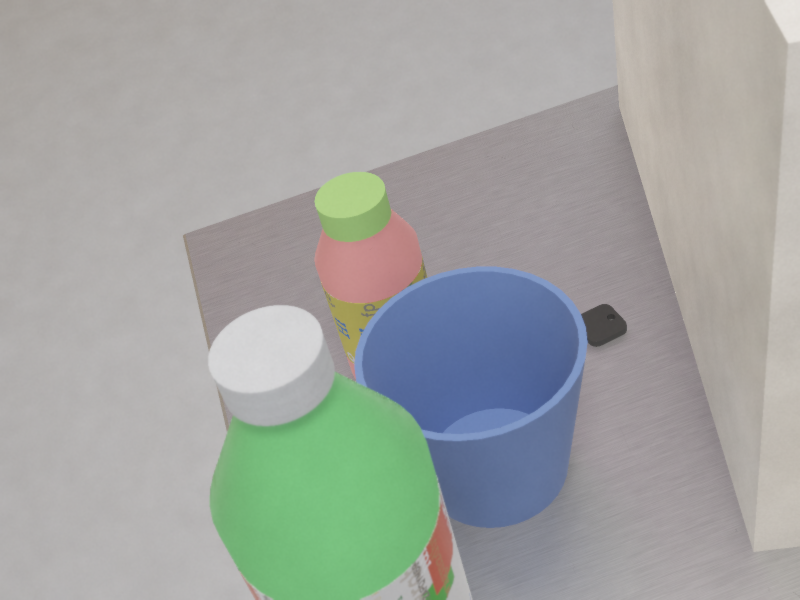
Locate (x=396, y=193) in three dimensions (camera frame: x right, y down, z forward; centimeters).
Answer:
(-0.2, -6.1, 59.3)

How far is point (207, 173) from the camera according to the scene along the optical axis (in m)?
2.119

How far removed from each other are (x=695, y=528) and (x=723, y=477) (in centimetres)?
2.7

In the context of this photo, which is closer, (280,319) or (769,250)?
(280,319)

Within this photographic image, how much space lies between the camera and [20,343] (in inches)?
73.03

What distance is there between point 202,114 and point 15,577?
1136 mm

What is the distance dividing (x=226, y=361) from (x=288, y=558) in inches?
2.25

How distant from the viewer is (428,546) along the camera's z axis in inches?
11.80

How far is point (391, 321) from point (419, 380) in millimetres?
34

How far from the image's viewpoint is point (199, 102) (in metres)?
2.324

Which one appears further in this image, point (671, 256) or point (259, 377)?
point (671, 256)

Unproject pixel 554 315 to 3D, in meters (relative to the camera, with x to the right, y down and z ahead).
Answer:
(0.061, 0.006, 0.411)

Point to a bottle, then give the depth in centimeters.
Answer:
[323, 475], 27.2 centimeters

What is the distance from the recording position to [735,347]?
36.6 cm

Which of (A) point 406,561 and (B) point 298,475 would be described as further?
(A) point 406,561

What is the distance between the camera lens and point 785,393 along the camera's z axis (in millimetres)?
330

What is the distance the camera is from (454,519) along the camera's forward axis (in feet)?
1.409

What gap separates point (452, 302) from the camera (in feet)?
1.413
